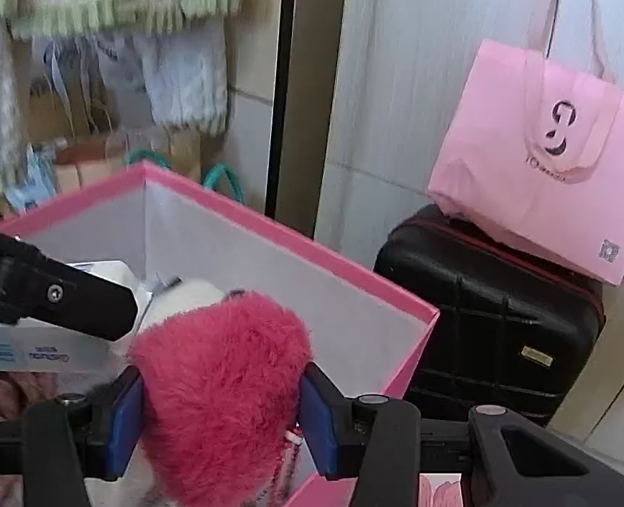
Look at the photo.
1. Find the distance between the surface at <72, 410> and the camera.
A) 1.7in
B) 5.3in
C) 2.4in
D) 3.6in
D) 3.6in
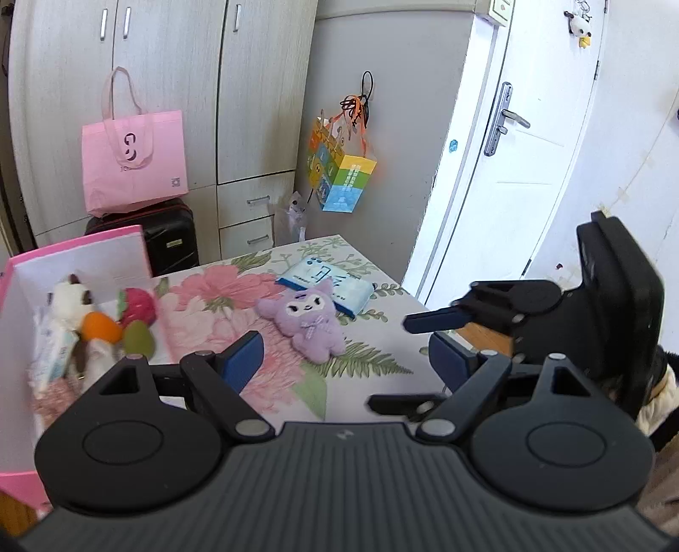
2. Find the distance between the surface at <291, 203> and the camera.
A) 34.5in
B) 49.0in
B) 49.0in
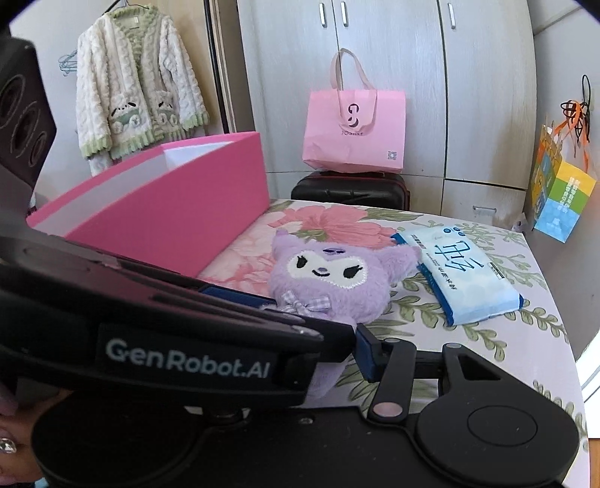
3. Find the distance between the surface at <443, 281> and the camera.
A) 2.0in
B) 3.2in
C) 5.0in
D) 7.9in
D) 7.9in
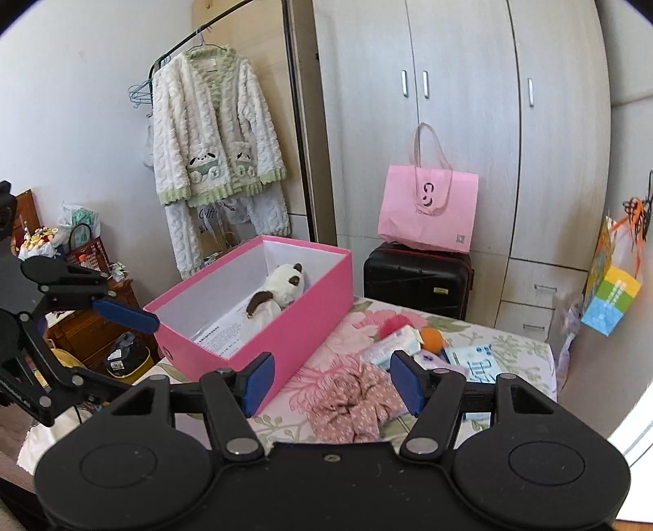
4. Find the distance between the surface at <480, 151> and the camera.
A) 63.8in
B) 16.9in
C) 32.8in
C) 32.8in
